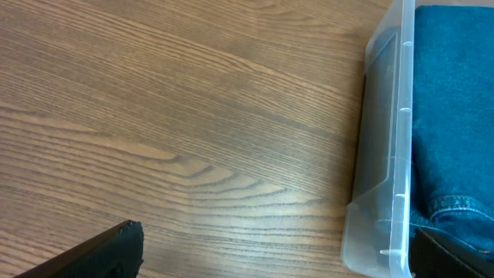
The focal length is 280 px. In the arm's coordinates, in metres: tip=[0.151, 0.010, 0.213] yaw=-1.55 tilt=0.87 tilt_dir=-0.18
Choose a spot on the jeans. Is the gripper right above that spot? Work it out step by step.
Jeans: at (480, 104)
Going straight down, the gripper lands at: (226, 247)
Offset right in the image ≈ 0.246 m
Offset up in the image ≈ 0.141 m
Image right, in the arm's axes = (cos(yaw), sin(yaw)) = (cos(-1.55), sin(-1.55)) = (0.021, -1.000)
Image up, in the arm's axes = (-sin(yaw), cos(yaw)) = (1.000, 0.021)
Move = offset right · image right + offset up · image up = 0.246 · (0.021, -1.000) + 0.141 · (1.000, 0.021) = (0.146, -0.243) m
Goal = tip + move = (0.151, 0.010) + (0.146, -0.243) = (0.297, -0.233) m
Length of the move = √(0.146² + (-0.243)²) = 0.283 m
Lined up (within 0.02 m)? 0.283 ≥ 0.02, so no
